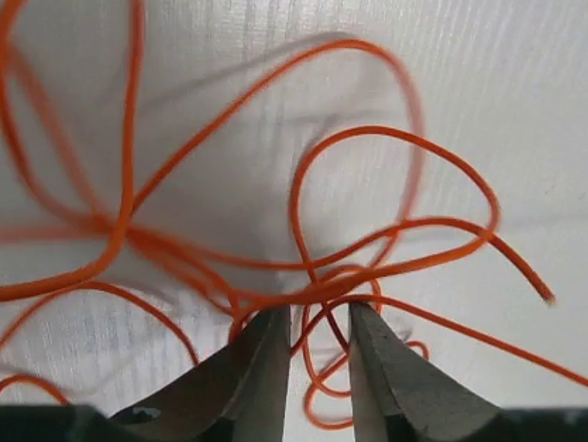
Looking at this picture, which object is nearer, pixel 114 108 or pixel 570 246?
pixel 114 108

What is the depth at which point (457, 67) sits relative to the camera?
5.30 inches

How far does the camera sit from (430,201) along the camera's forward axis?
6.01 inches

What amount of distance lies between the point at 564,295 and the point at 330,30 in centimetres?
13.9

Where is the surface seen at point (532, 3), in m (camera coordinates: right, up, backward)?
(0.058, 0.053, -0.133)

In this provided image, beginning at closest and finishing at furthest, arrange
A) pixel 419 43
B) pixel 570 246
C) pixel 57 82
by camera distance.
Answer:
pixel 57 82 < pixel 419 43 < pixel 570 246

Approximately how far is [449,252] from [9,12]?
0.411 feet

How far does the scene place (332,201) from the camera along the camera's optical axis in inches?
5.55

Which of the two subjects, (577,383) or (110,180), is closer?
(110,180)

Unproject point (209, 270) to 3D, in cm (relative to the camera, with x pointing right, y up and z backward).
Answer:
(-2.1, -1.2, -13.8)

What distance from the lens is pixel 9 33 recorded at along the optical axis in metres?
0.10

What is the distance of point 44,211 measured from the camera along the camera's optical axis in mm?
117

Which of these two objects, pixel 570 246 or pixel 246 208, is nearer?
pixel 246 208

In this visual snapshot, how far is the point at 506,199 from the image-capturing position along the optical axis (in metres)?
0.16

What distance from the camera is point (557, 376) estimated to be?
225mm

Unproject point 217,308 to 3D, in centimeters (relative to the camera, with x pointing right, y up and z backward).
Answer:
(-2.0, -2.3, -14.5)

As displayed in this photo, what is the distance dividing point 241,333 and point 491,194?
0.09m

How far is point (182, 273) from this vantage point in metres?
0.14

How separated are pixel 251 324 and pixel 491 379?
12.8cm

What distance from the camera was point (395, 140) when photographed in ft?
0.46

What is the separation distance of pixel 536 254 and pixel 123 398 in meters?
0.14

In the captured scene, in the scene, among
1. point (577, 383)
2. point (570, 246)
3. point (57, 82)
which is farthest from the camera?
point (577, 383)

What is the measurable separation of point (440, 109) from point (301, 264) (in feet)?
0.18
